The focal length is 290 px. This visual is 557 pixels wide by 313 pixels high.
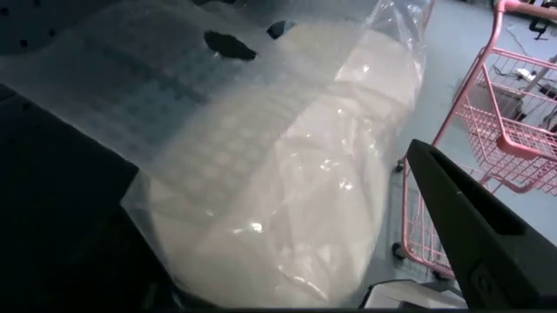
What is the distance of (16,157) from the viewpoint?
26.2cm

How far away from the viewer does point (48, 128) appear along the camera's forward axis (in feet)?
0.93

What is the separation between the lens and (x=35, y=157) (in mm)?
268

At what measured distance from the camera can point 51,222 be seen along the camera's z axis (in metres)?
0.24

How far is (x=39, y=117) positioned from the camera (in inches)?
11.01

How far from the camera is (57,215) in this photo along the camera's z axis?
0.25 meters

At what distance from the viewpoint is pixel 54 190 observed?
26.0 centimetres
